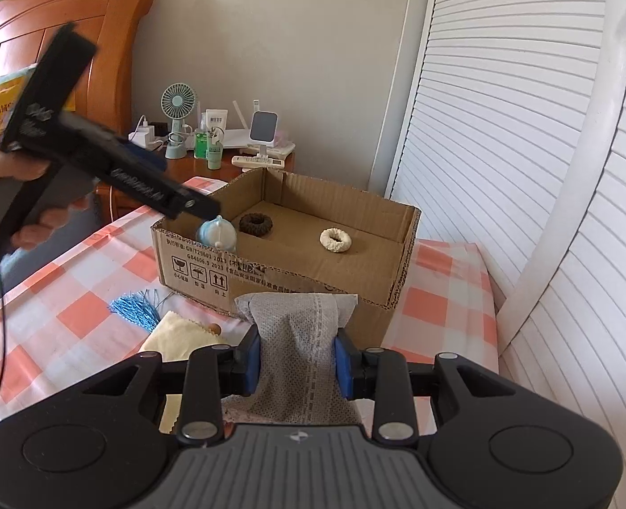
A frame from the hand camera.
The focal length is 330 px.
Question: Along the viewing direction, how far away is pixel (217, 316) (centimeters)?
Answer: 33.0 cm

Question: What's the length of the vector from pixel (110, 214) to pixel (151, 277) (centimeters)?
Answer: 44.7 cm

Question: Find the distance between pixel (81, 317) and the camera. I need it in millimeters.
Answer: 289 mm

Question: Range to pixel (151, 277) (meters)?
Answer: 0.360 m

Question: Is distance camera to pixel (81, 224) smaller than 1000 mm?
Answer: Yes

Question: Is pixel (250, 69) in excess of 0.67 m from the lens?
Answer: Yes

